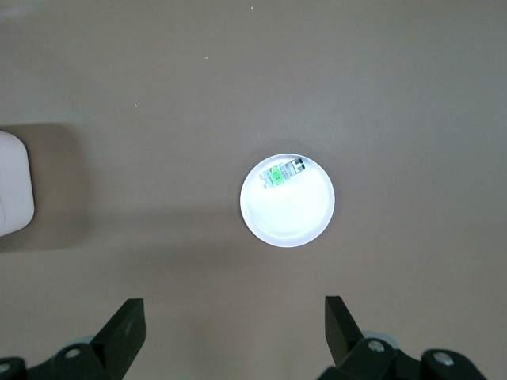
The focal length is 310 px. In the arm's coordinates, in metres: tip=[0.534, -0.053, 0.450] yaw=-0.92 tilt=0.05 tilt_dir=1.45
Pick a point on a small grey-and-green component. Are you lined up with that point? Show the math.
Small grey-and-green component: pixel (279, 176)
Where the gripper would land: (256, 203)
Offset right in the image ≈ 0.044 m
Offset up in the image ≈ 0.053 m
Image right, in the arm's axes = (cos(yaw), sin(yaw)) = (cos(-0.92), sin(-0.92)) = (0.606, -0.796)
Image up, in the arm's axes = (-sin(yaw), cos(yaw)) = (0.796, 0.606)
Move = offset right × image right + offset up × image up = 0.044 × (0.606, -0.796) + 0.053 × (0.796, 0.606) = (0.069, -0.003) m
New position = tip + move = (0.534, -0.053) + (0.069, -0.003) = (0.603, -0.056) m
Length of the move = √(0.069² + (-0.003)²) = 0.069 m
Lined up (within 0.02 m)? 0.069 ≥ 0.02, so no
